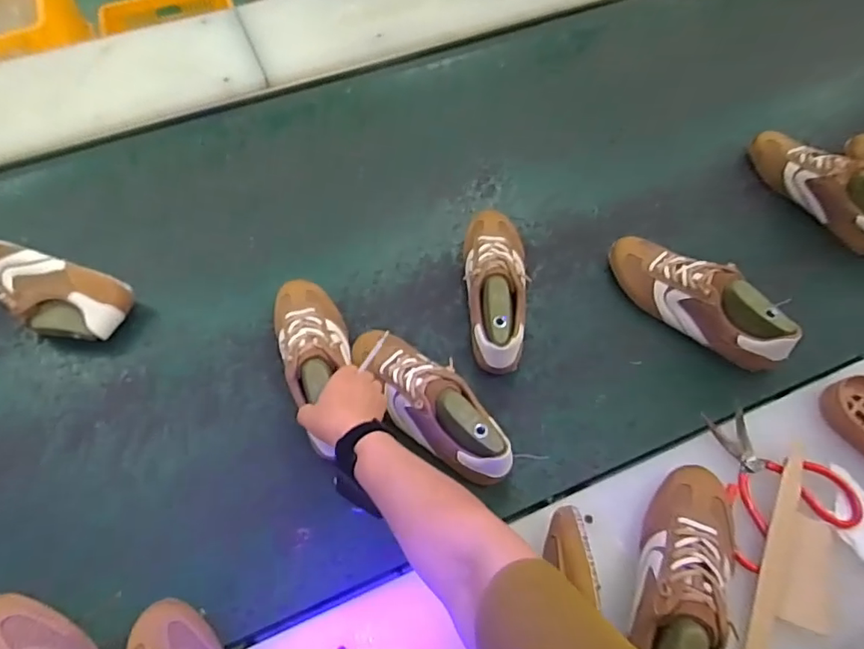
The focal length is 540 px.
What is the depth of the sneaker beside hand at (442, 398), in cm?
68.5
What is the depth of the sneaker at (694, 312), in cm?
74.7
